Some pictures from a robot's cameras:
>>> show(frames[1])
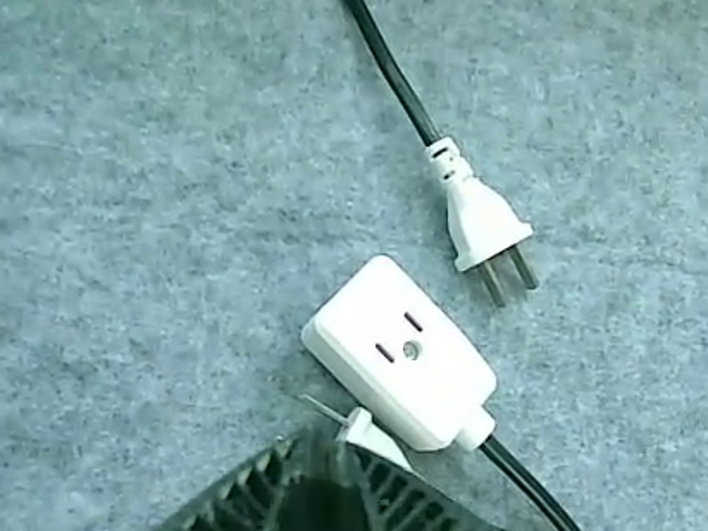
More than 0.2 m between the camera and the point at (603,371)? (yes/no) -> yes
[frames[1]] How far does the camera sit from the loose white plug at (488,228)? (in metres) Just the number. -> 0.230
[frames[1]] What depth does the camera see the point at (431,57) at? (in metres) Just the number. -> 0.262
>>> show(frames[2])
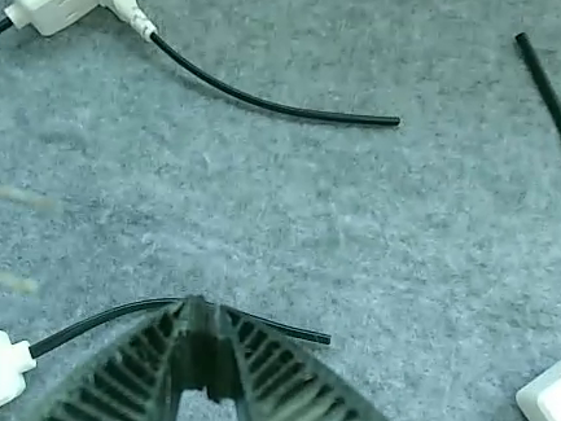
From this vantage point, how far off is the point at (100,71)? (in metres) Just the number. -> 0.282
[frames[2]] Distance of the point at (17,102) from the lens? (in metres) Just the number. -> 0.274
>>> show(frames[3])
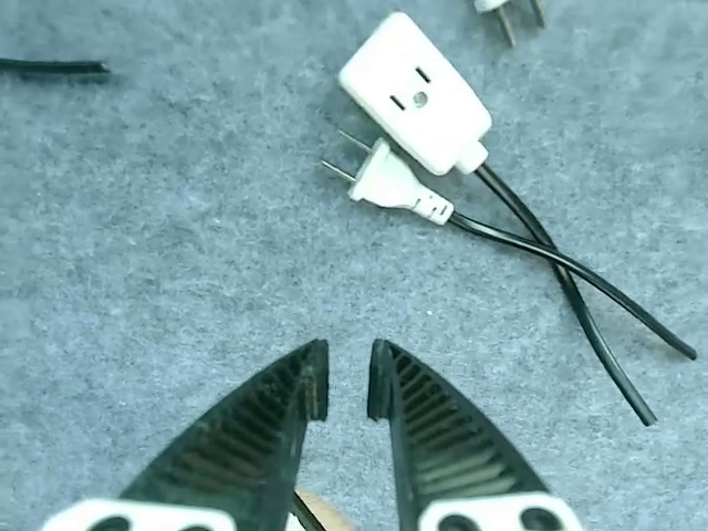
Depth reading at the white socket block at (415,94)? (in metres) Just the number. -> 0.166
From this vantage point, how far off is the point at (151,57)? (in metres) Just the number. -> 0.176
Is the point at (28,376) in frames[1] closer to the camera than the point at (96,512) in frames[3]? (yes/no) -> no
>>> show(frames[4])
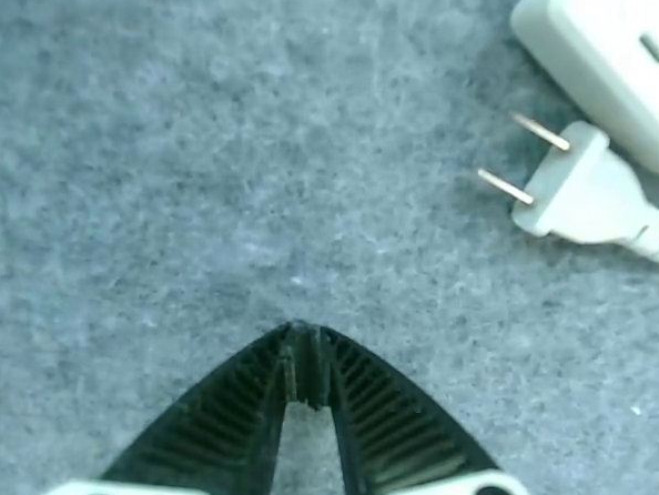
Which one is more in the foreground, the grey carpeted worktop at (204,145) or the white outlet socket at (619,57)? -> white outlet socket
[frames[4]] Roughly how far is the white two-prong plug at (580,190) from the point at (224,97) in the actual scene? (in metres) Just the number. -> 0.075
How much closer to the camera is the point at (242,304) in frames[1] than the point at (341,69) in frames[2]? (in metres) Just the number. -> 0.071
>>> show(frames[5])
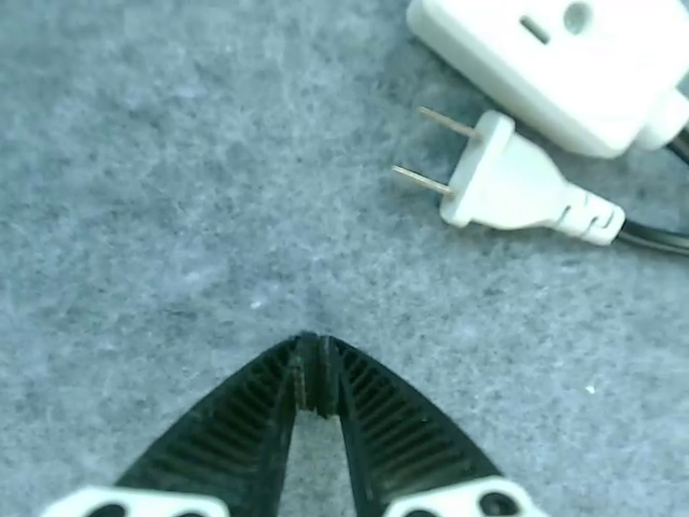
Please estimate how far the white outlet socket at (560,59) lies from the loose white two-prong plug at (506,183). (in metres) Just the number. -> 0.025
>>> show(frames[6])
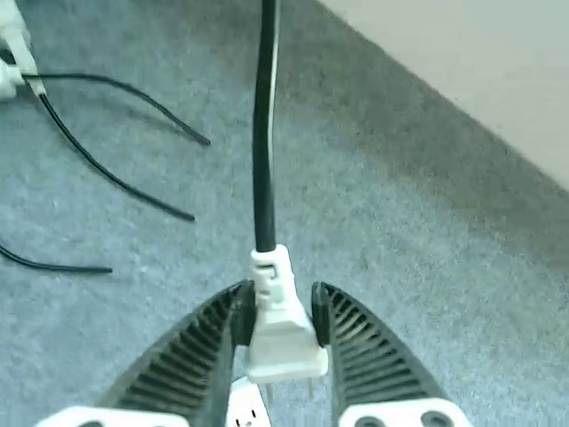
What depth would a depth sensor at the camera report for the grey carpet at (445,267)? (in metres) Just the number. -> 0.381
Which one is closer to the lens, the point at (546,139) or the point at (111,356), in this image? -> point at (111,356)
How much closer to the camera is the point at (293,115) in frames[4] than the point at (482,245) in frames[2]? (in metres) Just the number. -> 0.160
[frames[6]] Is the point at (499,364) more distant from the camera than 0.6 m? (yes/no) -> no
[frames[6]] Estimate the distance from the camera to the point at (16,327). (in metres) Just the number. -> 0.250
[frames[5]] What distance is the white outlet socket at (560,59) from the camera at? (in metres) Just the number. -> 0.086
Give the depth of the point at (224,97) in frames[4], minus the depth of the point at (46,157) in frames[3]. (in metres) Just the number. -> -0.079
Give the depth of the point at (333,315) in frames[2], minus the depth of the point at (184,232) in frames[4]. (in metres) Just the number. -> 0.139
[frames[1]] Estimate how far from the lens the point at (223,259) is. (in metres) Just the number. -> 0.223
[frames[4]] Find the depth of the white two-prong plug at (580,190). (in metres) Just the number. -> 0.099
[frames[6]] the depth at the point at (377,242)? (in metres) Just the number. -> 0.356
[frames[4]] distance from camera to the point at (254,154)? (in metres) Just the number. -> 0.109
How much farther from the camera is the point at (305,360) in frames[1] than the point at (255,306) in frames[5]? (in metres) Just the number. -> 0.101
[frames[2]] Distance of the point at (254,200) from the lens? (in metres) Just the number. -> 0.266
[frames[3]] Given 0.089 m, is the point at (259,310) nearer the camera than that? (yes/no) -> no
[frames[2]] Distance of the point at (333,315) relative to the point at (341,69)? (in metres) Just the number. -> 0.121
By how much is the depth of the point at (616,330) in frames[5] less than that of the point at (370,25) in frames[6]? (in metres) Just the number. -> 0.243
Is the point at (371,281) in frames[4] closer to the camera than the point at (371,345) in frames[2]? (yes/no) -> yes
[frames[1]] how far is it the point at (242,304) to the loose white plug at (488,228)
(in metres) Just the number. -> 0.076
